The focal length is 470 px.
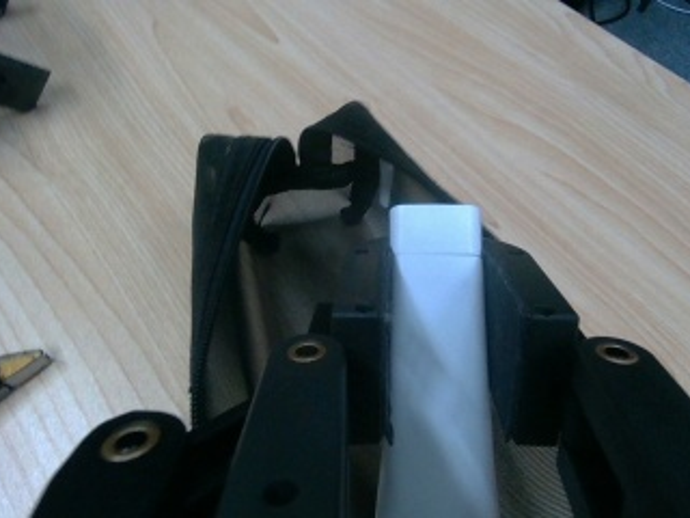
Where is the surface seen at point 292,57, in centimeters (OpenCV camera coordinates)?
(-3.1, -11.9, 28.0)

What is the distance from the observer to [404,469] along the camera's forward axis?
0.276 feet

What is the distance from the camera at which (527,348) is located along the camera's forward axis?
7.3cm

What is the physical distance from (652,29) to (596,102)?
149.6 cm

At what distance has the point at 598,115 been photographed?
264 mm

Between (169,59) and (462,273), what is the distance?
24.6 cm

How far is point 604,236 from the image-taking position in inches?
8.61

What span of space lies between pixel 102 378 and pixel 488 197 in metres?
0.184

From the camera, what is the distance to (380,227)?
0.701 ft

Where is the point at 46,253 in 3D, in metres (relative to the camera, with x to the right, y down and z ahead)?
(-0.124, -0.002, 0.207)

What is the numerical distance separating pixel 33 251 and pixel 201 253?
115 millimetres

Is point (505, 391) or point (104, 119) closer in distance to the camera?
point (505, 391)

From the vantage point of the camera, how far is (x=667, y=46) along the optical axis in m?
1.327

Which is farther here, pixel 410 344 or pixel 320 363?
pixel 410 344

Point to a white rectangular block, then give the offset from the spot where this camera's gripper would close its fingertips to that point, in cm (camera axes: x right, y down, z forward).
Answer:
(434,324), offset (-0.1, 0.7, -1.8)

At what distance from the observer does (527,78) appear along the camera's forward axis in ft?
0.914

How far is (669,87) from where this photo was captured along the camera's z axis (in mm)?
280

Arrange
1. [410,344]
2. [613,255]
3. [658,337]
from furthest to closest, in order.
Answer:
[613,255] > [658,337] > [410,344]
